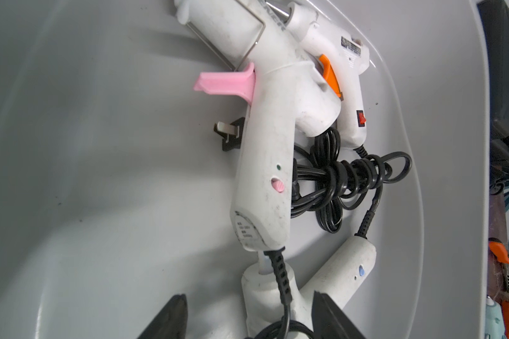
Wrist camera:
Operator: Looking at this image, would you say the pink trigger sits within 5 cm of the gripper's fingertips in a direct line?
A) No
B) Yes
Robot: A)
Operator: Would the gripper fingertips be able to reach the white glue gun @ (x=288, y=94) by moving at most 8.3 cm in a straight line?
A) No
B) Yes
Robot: A)
